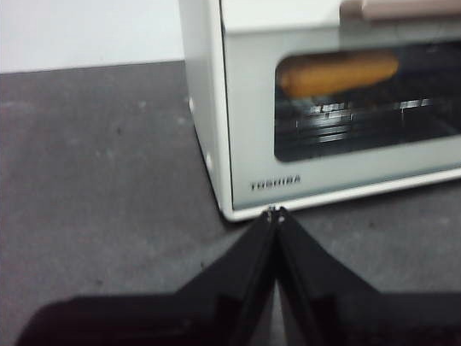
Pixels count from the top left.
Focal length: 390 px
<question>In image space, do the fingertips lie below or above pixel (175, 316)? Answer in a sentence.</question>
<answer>In the photo, the fingertips are above pixel (175, 316).</answer>
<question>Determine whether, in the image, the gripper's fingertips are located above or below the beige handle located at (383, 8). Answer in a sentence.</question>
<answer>In the image, the gripper's fingertips are below the beige handle located at (383, 8).</answer>
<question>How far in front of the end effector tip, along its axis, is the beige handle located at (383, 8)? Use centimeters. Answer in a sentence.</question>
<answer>The approach-axis offset between the TCP and the beige handle located at (383, 8) is 13.9 centimeters.</answer>
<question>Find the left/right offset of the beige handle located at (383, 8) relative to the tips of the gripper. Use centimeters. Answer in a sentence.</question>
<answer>In the left-right direction, the beige handle located at (383, 8) is displaced from the claw by 6.3 centimeters right.</answer>
